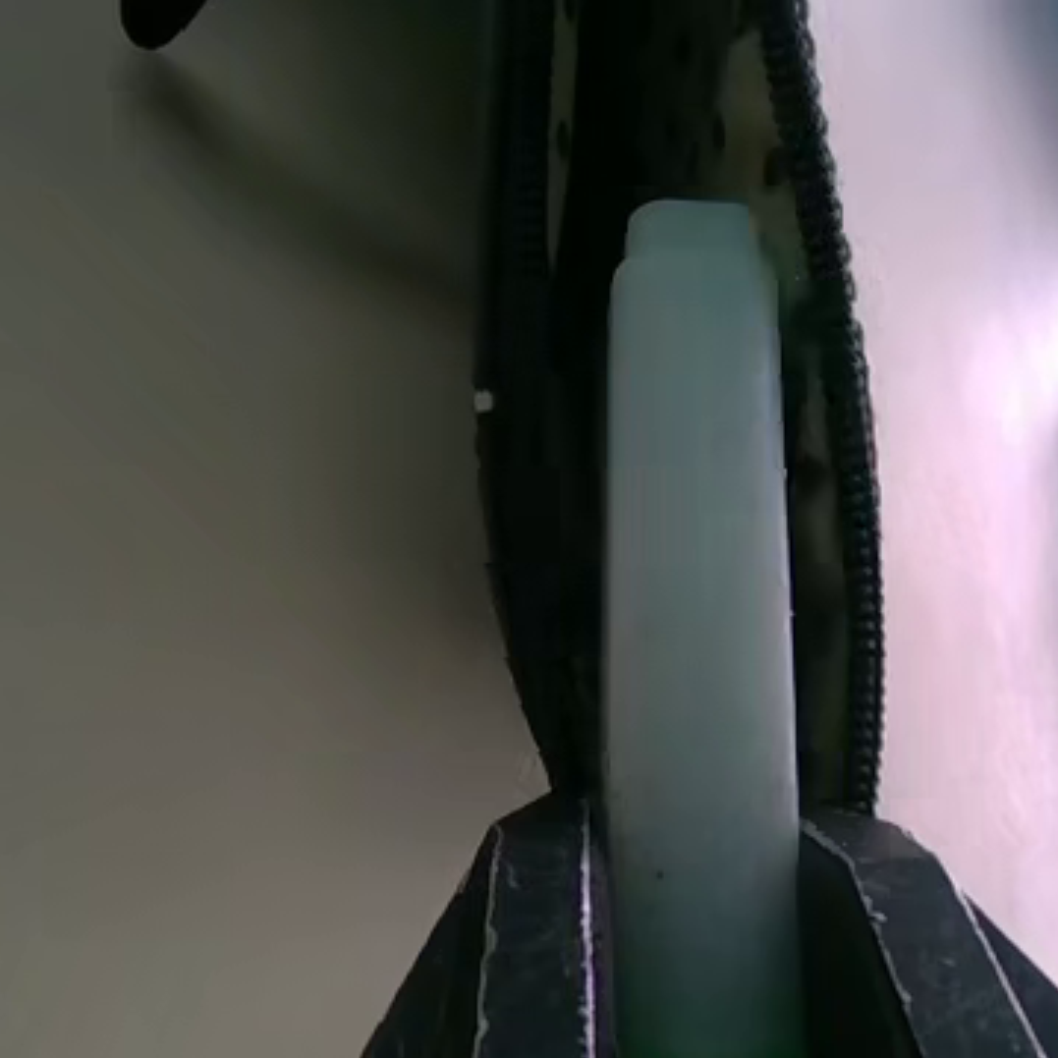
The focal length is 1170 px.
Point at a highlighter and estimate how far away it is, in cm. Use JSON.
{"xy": [702, 643], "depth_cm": 8.8}
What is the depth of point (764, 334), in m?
0.097
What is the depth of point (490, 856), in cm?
8.2
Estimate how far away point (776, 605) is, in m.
0.091
